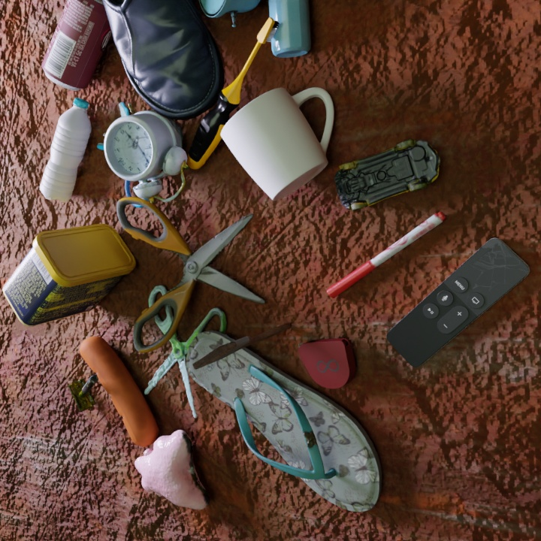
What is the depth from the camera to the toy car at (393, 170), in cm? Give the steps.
Edge pixels: (336, 190), (438, 156)
True size across the line of sight ≈ 10.4 cm
Size in pixels = √((438 − 336)² + (190 − 156)²) = 108 px
Focal length ≈ 690 px
Depth = focal length × true size / size in pixels = 690 × 10.4 / 108 = 66.4 cm
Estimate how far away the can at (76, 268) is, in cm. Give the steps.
Edge pixels: (9, 305), (119, 234)
True size across the line of sight ≈ 16.5 cm
Size in pixels = √((119 − 9)² + (305 − 234)²) = 131 px
Depth = focal length × true size / size in pixels = 690 × 16.5 / 131 = 86.9 cm
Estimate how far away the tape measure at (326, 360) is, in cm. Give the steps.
Edge pixels: (300, 358), (355, 358)
True size across the line of sight ≈ 5.9 cm
Size in pixels = 355 − 300 = 55 px
Depth = focal length × true size / size in pixels = 690 × 5.9 / 55 = 74.0 cm
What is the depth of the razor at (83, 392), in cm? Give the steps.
Edge pixels: (91, 374), (91, 409)
True size across the line of sight ≈ 4.6 cm
Size in pixels = 409 − 374 = 35 px
Depth = focal length × true size / size in pixels = 690 × 4.6 / 35 = 90.7 cm
